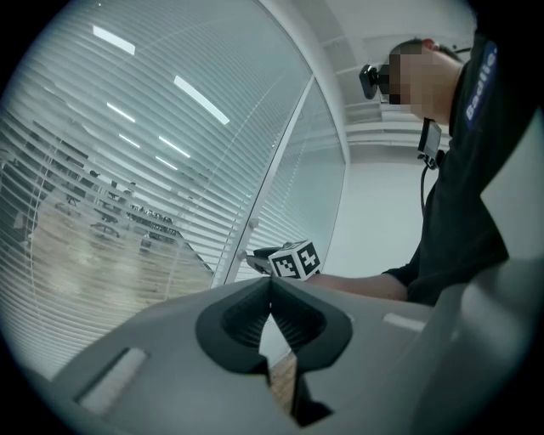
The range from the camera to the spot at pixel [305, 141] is 55.4 cm.
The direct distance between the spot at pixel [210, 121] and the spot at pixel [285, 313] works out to 36.5 cm.
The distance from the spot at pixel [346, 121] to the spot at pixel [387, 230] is 120.5 cm.
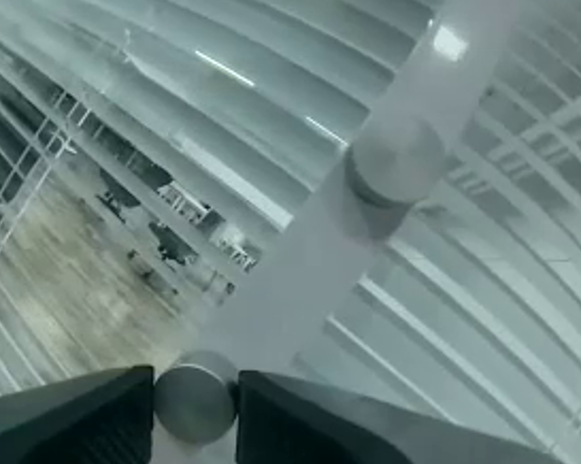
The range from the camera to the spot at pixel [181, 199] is 16.0 cm.
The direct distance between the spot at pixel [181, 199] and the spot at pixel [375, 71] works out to 11.9 cm.
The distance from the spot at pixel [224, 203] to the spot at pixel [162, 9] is 13.1 cm.
